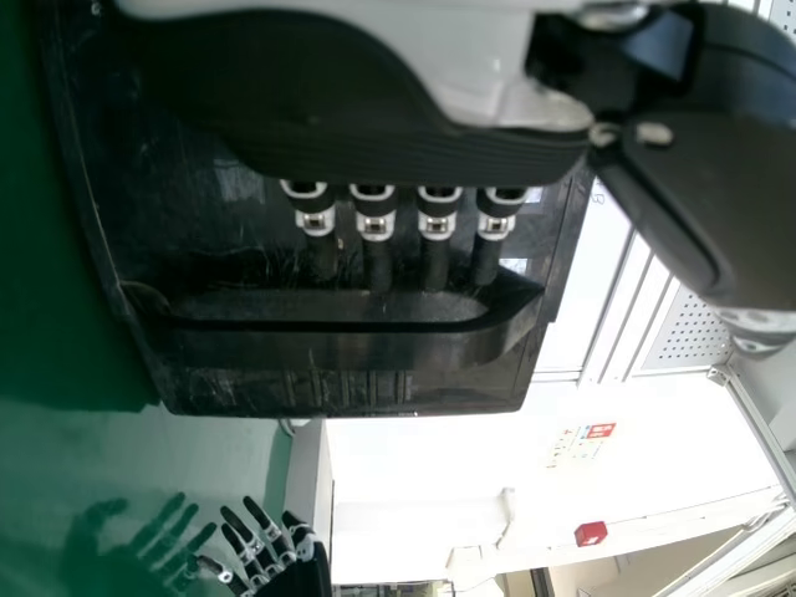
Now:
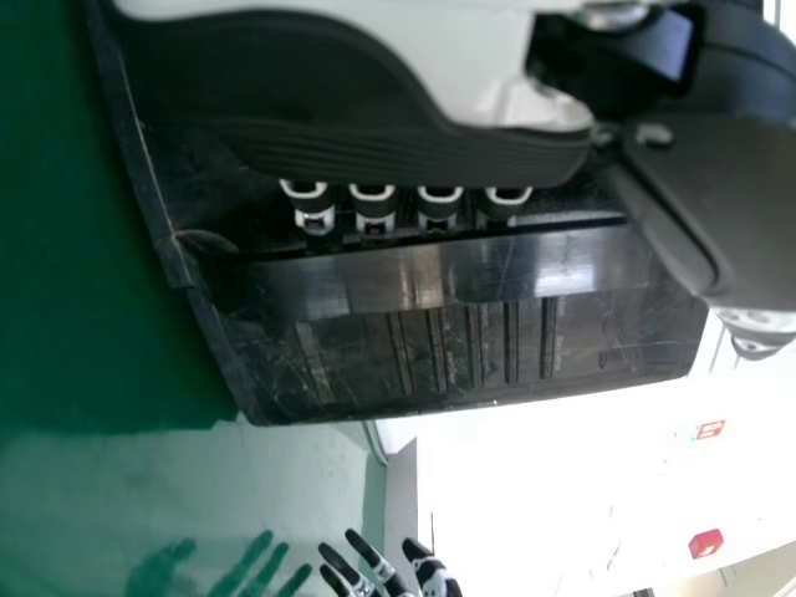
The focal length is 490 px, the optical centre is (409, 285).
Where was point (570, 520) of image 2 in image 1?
[463, 499]
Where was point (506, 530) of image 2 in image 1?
[403, 502]
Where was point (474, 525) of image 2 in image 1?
[373, 495]
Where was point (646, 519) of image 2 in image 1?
[534, 505]
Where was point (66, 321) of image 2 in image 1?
[42, 348]
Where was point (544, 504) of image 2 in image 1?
[439, 482]
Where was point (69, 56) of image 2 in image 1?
[42, 140]
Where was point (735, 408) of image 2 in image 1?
[624, 415]
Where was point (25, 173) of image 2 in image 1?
[13, 245]
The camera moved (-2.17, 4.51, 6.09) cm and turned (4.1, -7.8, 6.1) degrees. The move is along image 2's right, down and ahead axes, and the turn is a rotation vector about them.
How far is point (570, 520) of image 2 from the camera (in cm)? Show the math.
Match in image 1: (463, 499)
Lens distortion: too large to triangulate
Depth ≈ 94.7 cm
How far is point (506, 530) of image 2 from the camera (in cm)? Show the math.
Match in image 1: (403, 502)
Lens distortion: too large to triangulate
Depth ≈ 95.5 cm
